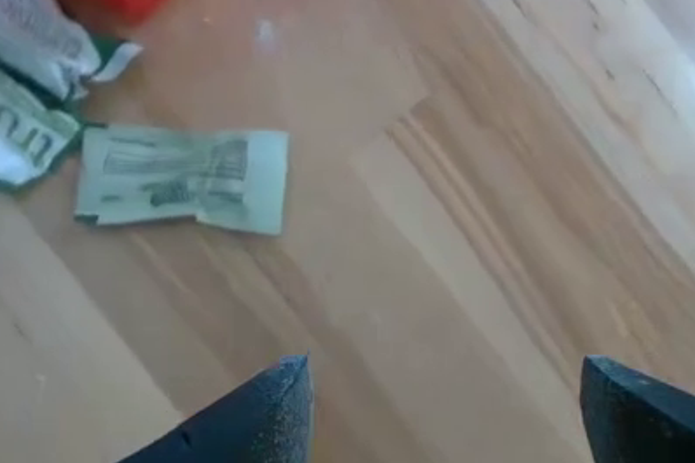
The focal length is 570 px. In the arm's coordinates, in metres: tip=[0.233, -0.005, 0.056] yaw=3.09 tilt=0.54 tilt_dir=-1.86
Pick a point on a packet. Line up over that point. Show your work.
Packet: pixel (0, 6)
Where the gripper would land: (403, 374)
Gap right in the image ≈ -0.125 m
Gap up in the image ≈ 0.111 m
Image right, in the arm's axes = (cos(yaw), sin(yaw)) = (cos(3.09), sin(3.09)) = (-0.999, 0.052)
Image up, in the arm's axes = (-sin(yaw), cos(yaw)) = (-0.052, -0.999)
Move = gap right * image right + gap up * image up = -0.125 * (-0.999, 0.052) + 0.111 * (-0.052, -0.999) = (0.119, -0.117) m
Goal = tip + move = (0.233, -0.005) + (0.119, -0.117) = (0.352, -0.122) m
Length of the move = sqrt(0.119^2 + (-0.117)^2) = 0.167 m
Lined up already (within 0.02 m)? 0.167 >= 0.02, so no
